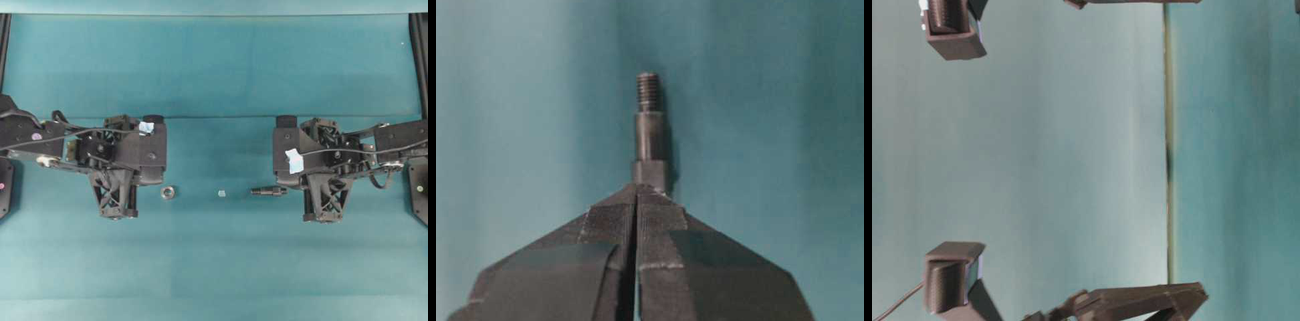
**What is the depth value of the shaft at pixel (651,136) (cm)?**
About 23.8 cm.

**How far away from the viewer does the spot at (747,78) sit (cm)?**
Approximately 24.9 cm.

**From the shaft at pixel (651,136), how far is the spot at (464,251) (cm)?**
It's about 10.3 cm.

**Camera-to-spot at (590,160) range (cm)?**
Approximately 24.9 cm.

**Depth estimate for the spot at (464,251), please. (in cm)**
25.1 cm.

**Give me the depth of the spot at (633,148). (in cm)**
24.9 cm, roughly.

